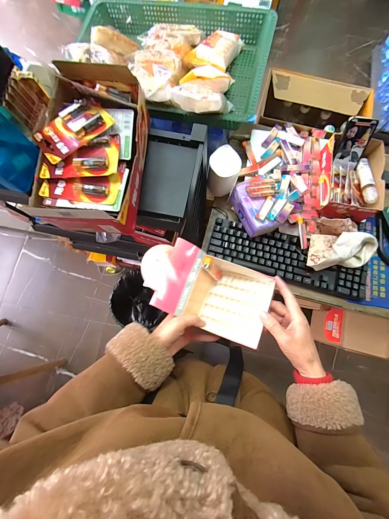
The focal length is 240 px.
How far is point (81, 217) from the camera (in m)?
0.36
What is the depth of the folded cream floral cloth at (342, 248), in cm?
60.6
